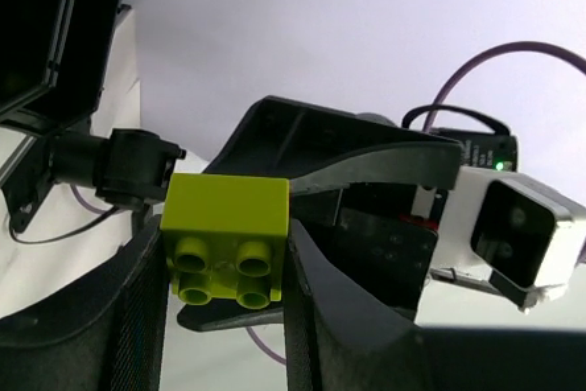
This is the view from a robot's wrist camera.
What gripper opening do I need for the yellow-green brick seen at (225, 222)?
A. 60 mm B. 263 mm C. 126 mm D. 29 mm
D.
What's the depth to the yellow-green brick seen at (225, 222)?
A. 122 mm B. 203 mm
A.
